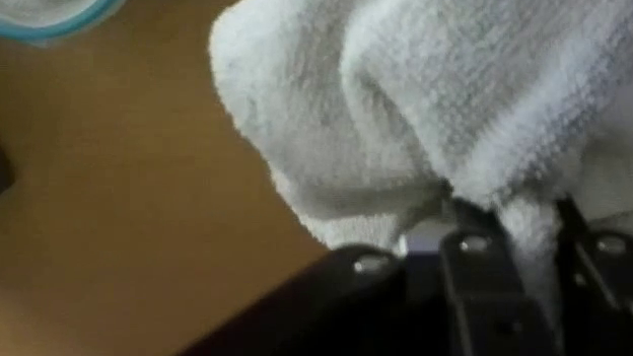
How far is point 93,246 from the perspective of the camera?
1.958 feet

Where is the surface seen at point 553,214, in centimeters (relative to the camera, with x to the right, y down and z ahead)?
(4.5, 0.7, 13.9)

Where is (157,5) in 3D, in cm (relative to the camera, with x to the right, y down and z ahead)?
(-11.0, -12.1, 52.0)

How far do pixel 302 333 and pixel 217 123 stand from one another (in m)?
0.447

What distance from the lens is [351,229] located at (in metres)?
0.170

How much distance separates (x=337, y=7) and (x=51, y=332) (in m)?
0.559

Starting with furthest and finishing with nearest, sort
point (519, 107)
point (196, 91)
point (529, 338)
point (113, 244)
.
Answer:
point (113, 244)
point (196, 91)
point (519, 107)
point (529, 338)

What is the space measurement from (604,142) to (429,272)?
0.141 ft

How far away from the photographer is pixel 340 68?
144 mm

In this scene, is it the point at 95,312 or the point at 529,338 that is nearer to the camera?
the point at 529,338

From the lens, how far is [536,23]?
12.9 centimetres

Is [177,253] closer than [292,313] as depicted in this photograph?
No

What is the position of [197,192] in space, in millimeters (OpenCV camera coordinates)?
(-88, 10, 564)

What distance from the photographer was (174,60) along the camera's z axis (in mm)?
532

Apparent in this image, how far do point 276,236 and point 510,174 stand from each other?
0.440m

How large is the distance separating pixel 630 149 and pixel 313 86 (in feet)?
0.207

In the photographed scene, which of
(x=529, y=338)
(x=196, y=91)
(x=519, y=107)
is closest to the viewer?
(x=529, y=338)

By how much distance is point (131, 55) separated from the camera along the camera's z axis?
536mm

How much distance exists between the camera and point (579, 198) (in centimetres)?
14.6

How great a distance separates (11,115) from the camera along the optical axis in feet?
1.868

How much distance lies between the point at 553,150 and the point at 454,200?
0.086 feet

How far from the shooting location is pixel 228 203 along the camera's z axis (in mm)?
563

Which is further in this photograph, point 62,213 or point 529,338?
point 62,213
